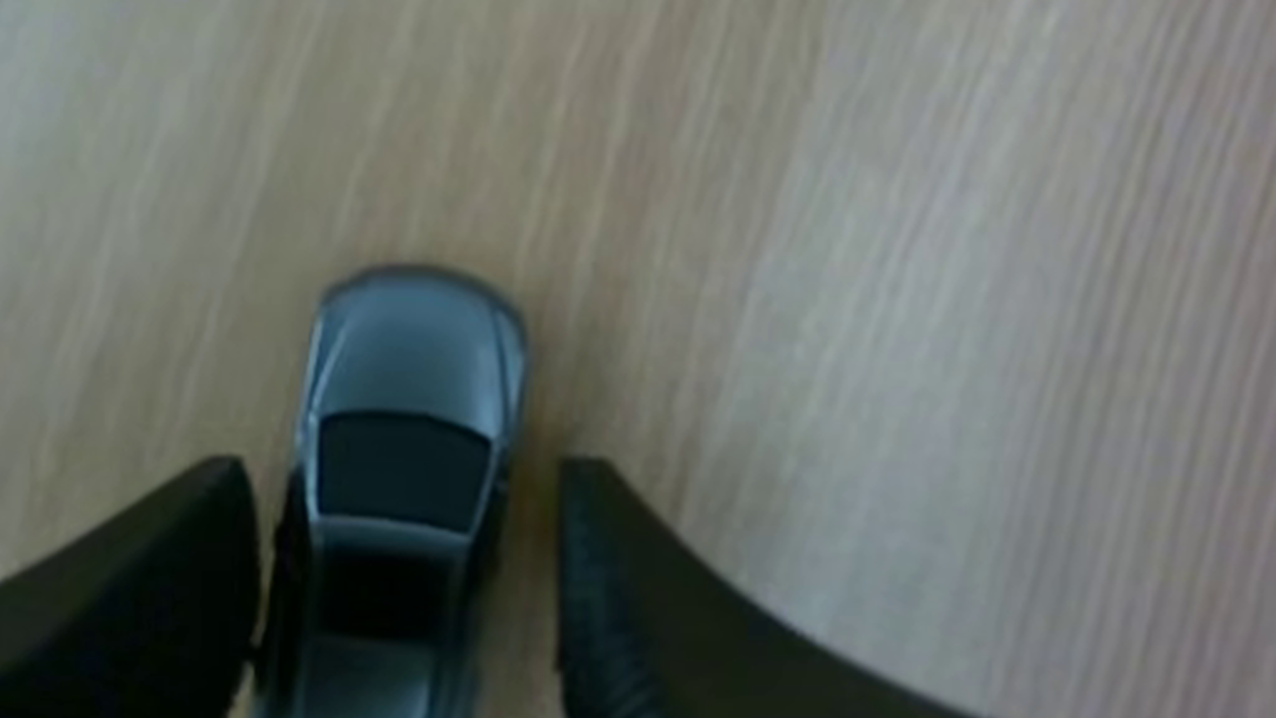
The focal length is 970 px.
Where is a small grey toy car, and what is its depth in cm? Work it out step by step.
Location: (387, 552)
Edges: (280, 520), (491, 556)
Size in the image = √((491 − 280)² + (556 − 520)²) = 214 px
Actual size ≈ 2.5 cm
Distance = focal length × actual size ÷ size in the image = 970 × 2.5 ÷ 214 = 11.3 cm
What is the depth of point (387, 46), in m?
0.13
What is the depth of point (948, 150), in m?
0.13
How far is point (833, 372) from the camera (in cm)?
13.2
